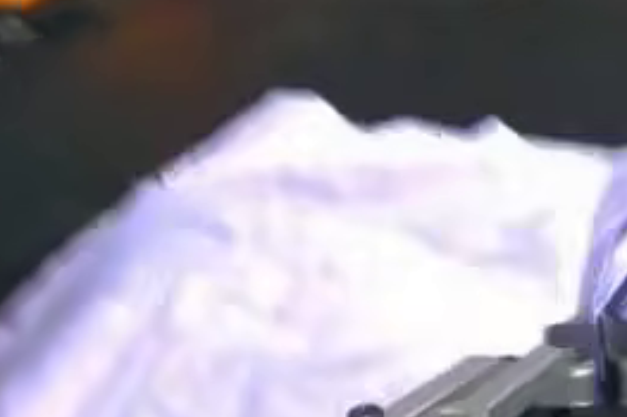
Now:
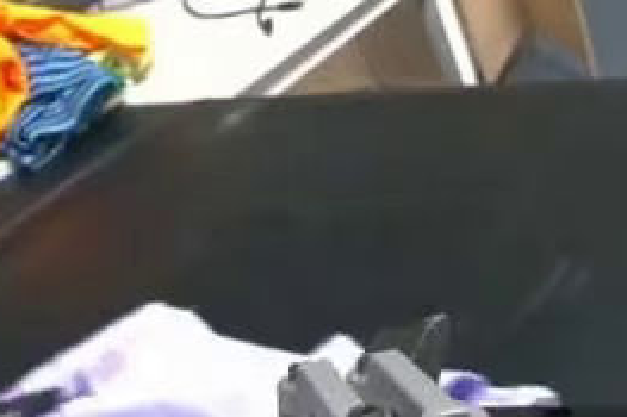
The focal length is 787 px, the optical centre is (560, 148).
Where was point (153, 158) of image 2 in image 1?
out of view
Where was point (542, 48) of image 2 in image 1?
out of view
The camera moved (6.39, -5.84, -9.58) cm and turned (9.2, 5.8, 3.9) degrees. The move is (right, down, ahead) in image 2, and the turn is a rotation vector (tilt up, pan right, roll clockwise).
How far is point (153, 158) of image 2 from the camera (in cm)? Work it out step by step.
Match in image 1: out of view, so can't triangulate
Depth by eye ≈ 77.9 cm
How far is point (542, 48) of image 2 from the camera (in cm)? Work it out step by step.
Match in image 1: out of view, so can't triangulate
Depth by eye ≈ 262.7 cm
